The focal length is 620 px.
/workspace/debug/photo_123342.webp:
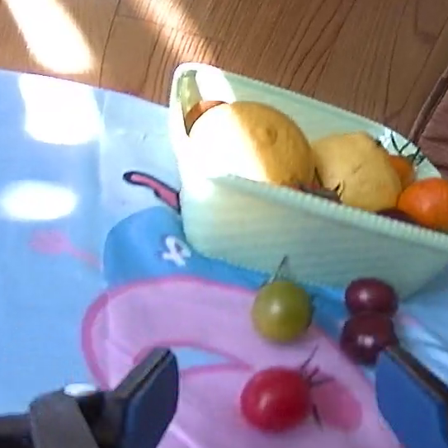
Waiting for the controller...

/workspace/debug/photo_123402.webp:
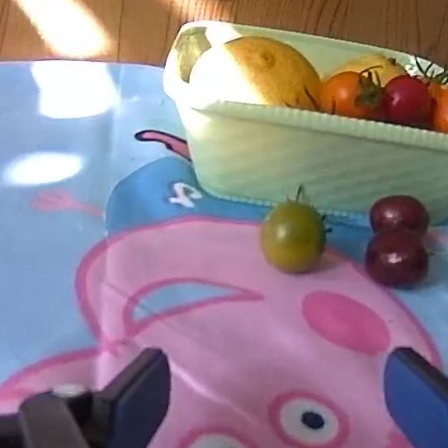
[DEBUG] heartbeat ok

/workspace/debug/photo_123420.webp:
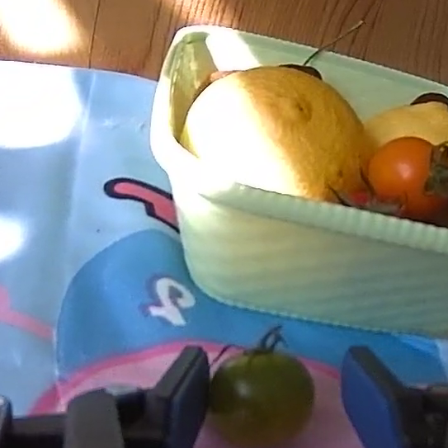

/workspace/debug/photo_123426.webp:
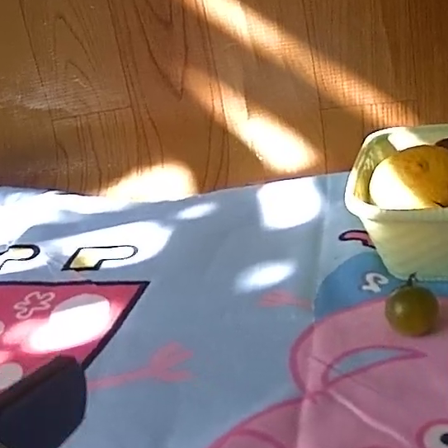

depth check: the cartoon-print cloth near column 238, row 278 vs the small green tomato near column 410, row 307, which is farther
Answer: The cartoon-print cloth.
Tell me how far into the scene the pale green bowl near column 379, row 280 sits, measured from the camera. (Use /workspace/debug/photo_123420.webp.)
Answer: About 7.5 inches.
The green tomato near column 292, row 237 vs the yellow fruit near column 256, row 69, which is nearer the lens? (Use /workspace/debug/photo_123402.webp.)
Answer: The green tomato.
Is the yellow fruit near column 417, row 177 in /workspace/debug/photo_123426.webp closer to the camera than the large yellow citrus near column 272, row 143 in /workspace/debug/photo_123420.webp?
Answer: No.
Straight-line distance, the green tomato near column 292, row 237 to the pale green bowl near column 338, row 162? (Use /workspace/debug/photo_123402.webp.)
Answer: About 2.0 inches.
